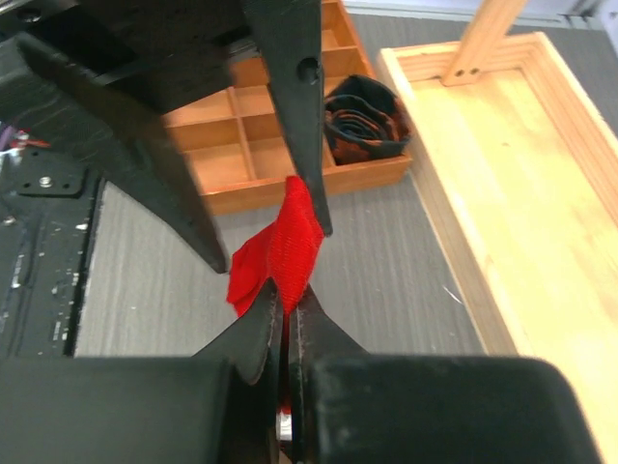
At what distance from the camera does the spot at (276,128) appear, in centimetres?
around 48.5 centimeters
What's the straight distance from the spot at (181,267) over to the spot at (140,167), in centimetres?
around 29.3 centimeters
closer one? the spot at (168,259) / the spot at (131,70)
the spot at (131,70)
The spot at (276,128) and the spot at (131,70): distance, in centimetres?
around 34.8 centimeters
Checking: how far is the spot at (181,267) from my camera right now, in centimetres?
around 42.1 centimeters
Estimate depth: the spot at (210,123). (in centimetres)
around 45.0 centimeters
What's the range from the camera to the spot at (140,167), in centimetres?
around 14.3 centimeters
